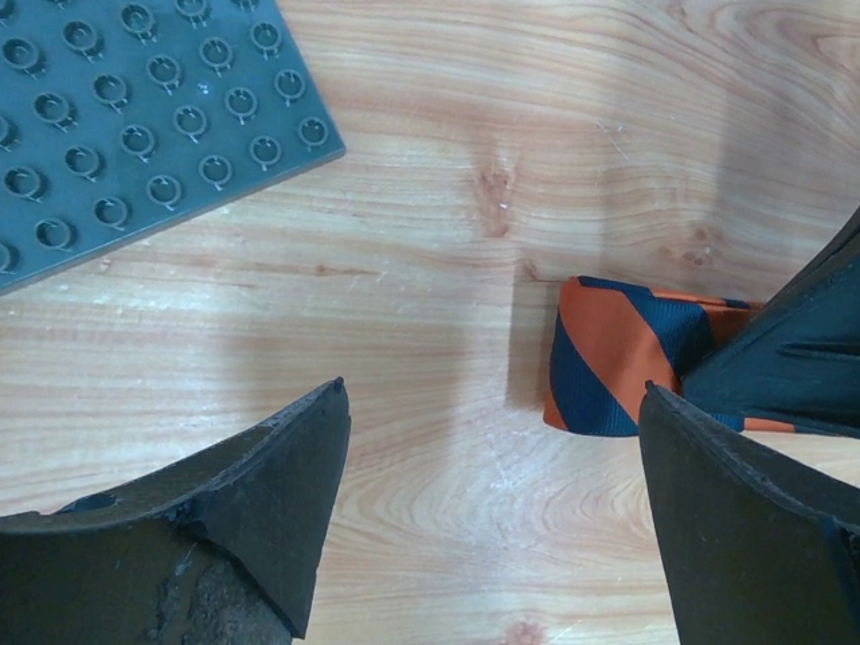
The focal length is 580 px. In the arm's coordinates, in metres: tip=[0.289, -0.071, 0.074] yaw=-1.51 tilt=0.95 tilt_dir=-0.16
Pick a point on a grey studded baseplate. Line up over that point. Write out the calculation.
Grey studded baseplate: at (114, 113)
Going straight down, the gripper lands at: (440, 378)
Offset right in the image ≈ -0.102 m
Offset up in the image ≈ 0.079 m
Image right, in the arm's axes = (cos(yaw), sin(yaw)) = (cos(-1.51), sin(-1.51)) = (0.061, -0.998)
Image up, in the arm's axes = (-sin(yaw), cos(yaw)) = (0.998, 0.061)
Move = offset right × image right + offset up × image up = -0.102 × (0.061, -0.998) + 0.079 × (0.998, 0.061) = (0.073, 0.107) m
Target = tip + move = (0.289, -0.071) + (0.073, 0.107) = (0.362, 0.036) m
Length of the move = √(0.073² + 0.107²) = 0.130 m
Lined up before the move (within 0.02 m)? 0.130 ≥ 0.02, so no
